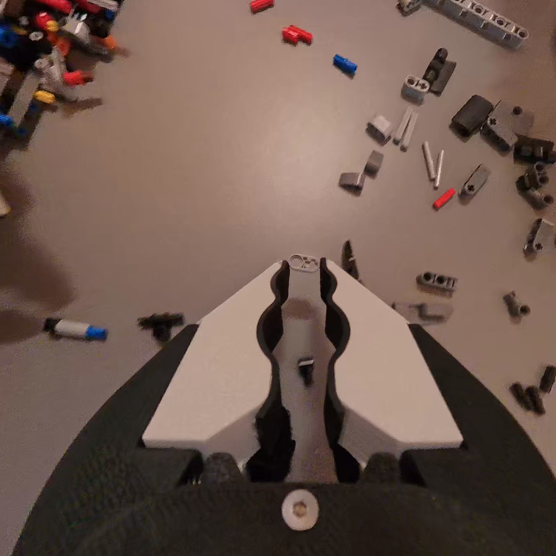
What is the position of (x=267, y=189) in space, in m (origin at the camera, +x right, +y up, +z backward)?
(-0.006, 0.054, -0.195)

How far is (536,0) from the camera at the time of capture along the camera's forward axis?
0.679ft

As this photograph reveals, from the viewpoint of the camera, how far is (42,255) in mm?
193

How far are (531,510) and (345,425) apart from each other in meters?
0.035

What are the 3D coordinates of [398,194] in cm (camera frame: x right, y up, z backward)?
(7.5, 5.2, -19.2)

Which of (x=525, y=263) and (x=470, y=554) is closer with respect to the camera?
(x=470, y=554)

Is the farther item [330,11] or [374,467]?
[330,11]

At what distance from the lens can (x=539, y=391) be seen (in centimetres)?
16.9

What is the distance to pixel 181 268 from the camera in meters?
0.190

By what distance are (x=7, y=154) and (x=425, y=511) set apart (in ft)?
0.862

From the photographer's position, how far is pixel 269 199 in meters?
0.194

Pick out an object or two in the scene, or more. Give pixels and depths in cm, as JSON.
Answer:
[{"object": "partly built model", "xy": [12, 21], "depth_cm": 18.0}, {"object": "beige table", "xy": [193, 162], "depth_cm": 19.9}]

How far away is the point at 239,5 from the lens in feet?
0.699

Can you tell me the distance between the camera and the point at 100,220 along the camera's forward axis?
19.6 cm

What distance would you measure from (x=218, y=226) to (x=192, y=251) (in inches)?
0.83

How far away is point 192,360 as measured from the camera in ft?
0.270

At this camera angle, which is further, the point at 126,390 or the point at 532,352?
the point at 532,352

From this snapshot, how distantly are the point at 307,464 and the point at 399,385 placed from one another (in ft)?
0.416
